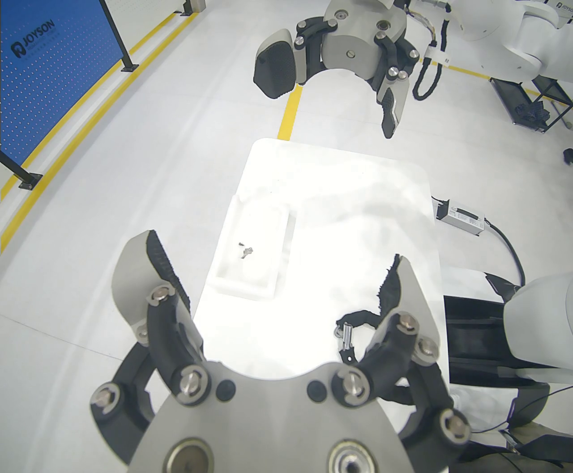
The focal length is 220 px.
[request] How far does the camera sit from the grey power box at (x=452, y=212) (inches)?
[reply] 52.1in
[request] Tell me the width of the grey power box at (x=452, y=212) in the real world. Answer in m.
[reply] 0.153m
